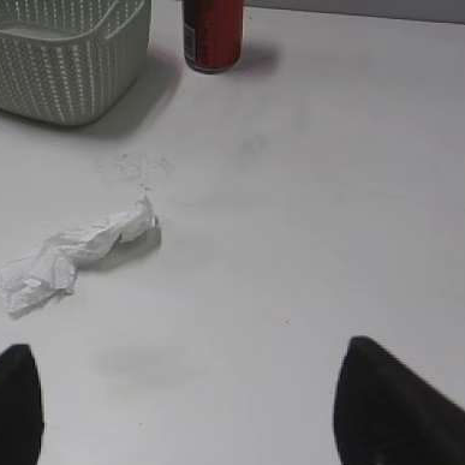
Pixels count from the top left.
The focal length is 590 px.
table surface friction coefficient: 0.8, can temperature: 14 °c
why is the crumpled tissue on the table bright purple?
it's not purple, it's white
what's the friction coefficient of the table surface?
0.8
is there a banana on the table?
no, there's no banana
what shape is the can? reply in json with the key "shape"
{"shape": "cylinder"}
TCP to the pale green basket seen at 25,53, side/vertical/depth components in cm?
Travel 11.7 centimeters left, 3.4 centimeters up and 37.6 centimeters forward.
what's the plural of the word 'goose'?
geese
